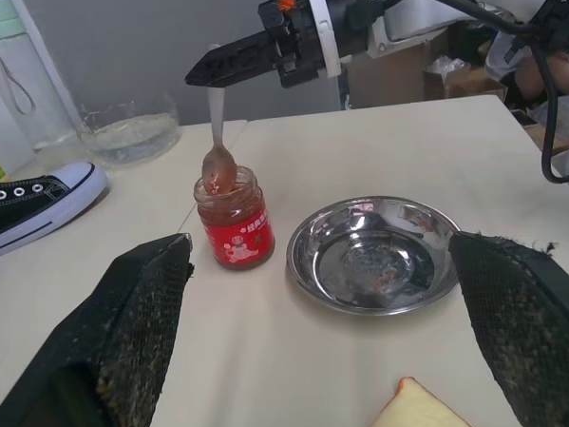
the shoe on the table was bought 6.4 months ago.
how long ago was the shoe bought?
it was bought 6.4 months ago.
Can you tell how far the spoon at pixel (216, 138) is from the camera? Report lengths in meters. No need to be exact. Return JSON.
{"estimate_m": 0.30}
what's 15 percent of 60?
it's 9
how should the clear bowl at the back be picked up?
grip it gently and keep it level, since it looks like there's liquid in it that could spill.
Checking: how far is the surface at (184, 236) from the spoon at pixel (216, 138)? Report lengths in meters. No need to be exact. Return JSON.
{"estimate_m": 0.22}
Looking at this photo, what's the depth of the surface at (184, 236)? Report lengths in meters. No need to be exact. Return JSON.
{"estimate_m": 0.10}
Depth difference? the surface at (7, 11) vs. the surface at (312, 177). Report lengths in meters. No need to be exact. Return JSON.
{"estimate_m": 0.07}
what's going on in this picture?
a robot gripper is holding a spoon in an open jar of red stuff on a pale table, with a shiny metal dish, a piece of bread, a shoe and a clear bowl nearby.
